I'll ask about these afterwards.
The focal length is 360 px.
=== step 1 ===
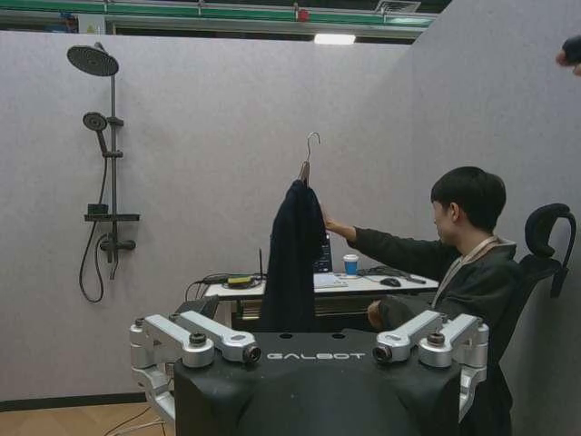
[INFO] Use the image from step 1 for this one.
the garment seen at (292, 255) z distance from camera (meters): 0.82
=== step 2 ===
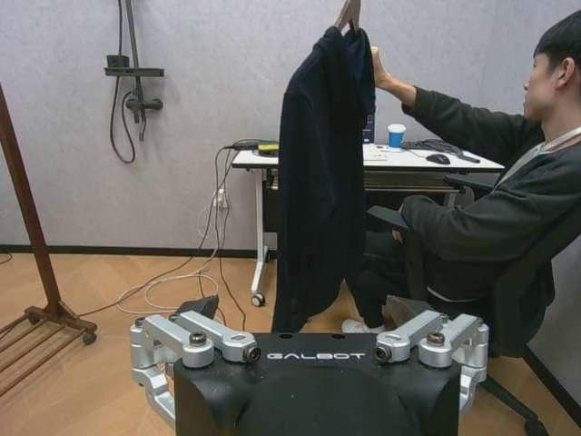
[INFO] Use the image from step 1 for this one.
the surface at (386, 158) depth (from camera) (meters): 2.24
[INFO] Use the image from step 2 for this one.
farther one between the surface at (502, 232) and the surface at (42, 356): surface at (42, 356)
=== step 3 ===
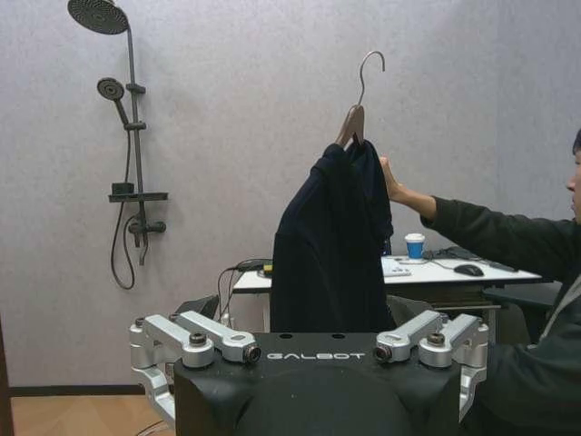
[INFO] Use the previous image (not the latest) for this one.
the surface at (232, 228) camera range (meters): 2.22
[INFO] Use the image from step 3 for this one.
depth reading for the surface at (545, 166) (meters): 1.41
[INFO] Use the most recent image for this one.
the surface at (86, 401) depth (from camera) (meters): 1.94
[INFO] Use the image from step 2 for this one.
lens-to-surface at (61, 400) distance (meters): 1.29
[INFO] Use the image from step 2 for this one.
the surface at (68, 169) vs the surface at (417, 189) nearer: surface at (417, 189)
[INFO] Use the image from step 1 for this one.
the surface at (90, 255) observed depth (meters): 2.06
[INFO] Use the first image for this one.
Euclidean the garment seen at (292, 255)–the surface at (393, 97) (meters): 1.79
